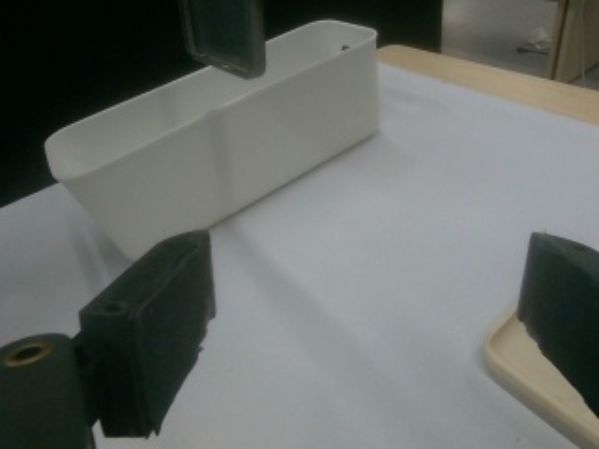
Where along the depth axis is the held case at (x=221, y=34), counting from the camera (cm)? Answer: approximately 24.8 centimetres
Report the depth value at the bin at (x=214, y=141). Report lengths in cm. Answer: approximately 30.7 centimetres
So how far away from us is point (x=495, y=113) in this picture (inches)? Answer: approximately 15.1 inches
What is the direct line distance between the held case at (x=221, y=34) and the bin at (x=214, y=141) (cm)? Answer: approximately 8.1 centimetres
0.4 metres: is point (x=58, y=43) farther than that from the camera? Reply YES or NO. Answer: YES
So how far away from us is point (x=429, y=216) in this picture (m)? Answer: approximately 0.300 metres
